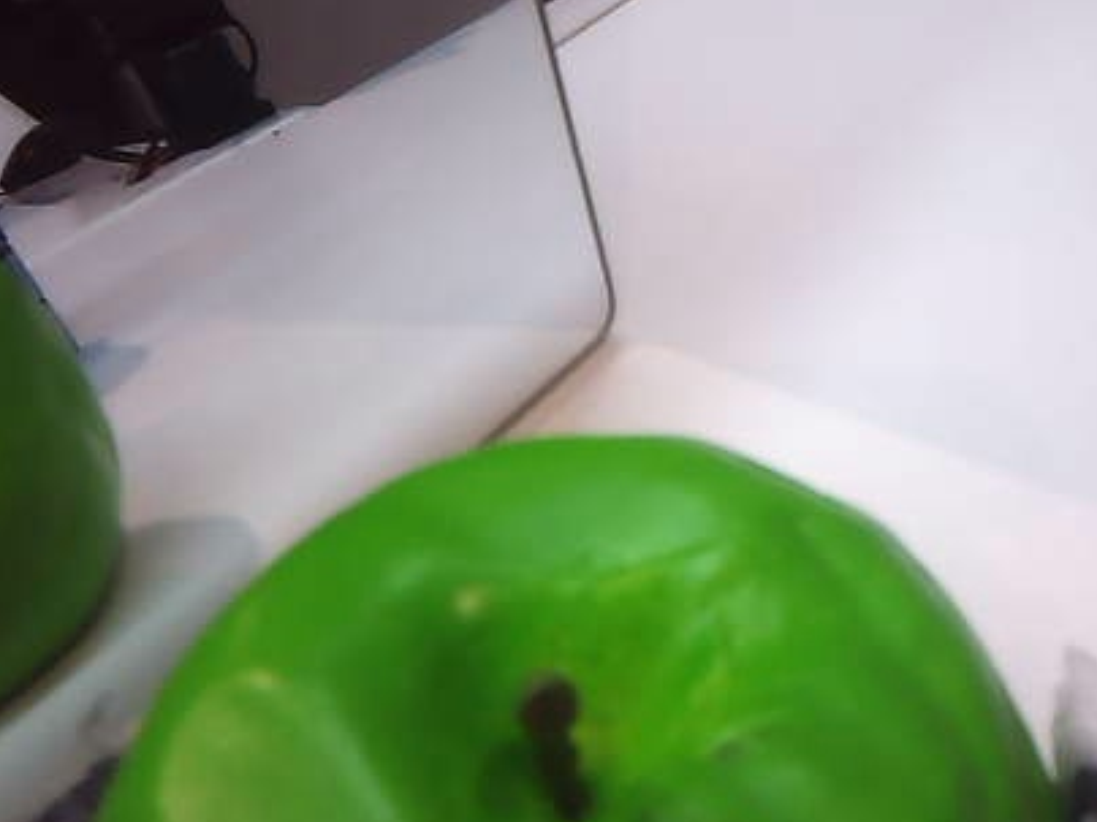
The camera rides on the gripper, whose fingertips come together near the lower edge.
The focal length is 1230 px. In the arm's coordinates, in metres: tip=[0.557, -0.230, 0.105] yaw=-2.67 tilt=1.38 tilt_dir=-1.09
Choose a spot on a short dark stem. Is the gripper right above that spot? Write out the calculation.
Short dark stem: pixel (549, 709)
Going straight down, the gripper lands at: (587, 816)
Error right in the image ≈ -0.003 m
Error up in the image ≈ 0.004 m
Image right, in the arm's axes = (cos(yaw), sin(yaw)) = (cos(-2.67), sin(-2.67)) = (-0.891, -0.454)
Image up, in the arm's axes = (-sin(yaw), cos(yaw)) = (0.454, -0.891)
Move = error right · image right + error up · image up = -0.003 · (-0.891, -0.454) + 0.004 · (0.454, -0.891) = (0.004, -0.002) m
New position = tip + move = (0.557, -0.230) + (0.004, -0.002) = (0.561, -0.232) m
Length of the move = √(0.004² + (-0.002)²) = 0.004 m
Lined up (within 0.02 m)? 0.004 < 0.02, so yes
